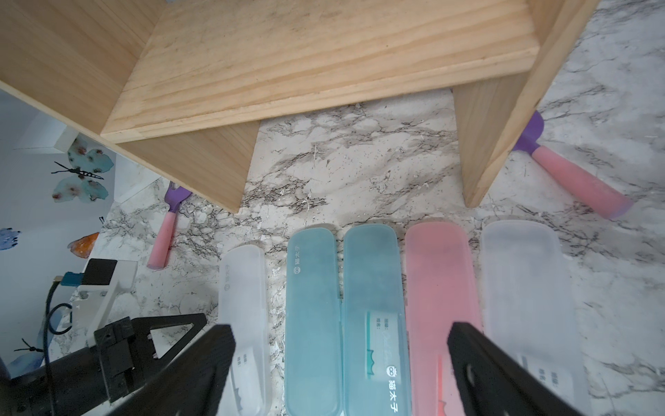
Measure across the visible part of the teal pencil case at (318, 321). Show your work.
Real size ≈ 7.7 cm
Edge pixels: (285, 321), (340, 321)
Apparent size = 340 - 285 = 55 px
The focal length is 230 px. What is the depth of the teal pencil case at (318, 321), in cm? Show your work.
Depth = focal length * real size / apparent size = 230 * 7.7 / 55 = 32.2 cm
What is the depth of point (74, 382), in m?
0.207
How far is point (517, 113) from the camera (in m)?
0.162
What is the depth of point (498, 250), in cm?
26.9
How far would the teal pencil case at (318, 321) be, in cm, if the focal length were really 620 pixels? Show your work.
Depth = focal length * real size / apparent size = 620 * 7.7 / 55 = 86.8 cm
